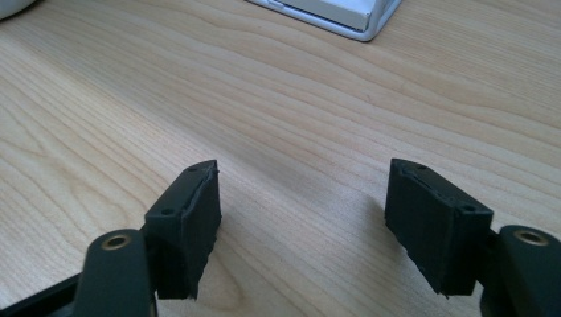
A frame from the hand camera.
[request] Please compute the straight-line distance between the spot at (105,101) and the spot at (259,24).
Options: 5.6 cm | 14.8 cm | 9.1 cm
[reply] 9.1 cm
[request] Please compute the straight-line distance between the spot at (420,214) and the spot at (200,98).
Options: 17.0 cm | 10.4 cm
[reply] 10.4 cm
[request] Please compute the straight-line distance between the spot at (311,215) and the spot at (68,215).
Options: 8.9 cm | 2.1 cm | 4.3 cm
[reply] 8.9 cm
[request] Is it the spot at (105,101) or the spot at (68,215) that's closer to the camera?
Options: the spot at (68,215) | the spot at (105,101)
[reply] the spot at (68,215)
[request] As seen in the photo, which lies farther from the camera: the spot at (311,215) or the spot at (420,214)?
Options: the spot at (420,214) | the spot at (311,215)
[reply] the spot at (311,215)
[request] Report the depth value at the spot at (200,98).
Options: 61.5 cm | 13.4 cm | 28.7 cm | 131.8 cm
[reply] 13.4 cm
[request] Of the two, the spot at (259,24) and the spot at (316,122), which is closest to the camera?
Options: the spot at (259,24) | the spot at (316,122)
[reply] the spot at (316,122)
